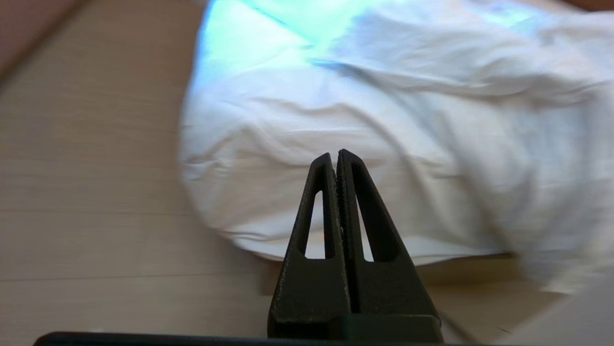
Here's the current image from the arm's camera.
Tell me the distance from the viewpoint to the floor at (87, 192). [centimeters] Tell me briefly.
About 90 cm.
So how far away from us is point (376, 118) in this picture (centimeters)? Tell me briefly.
Depth: 48 cm.
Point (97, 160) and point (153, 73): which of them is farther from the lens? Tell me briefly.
Point (153, 73), it's more distant.
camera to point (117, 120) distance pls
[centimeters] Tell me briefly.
Somewhere near 115 cm.
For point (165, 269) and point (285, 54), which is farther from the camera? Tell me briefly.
Point (165, 269) is farther.
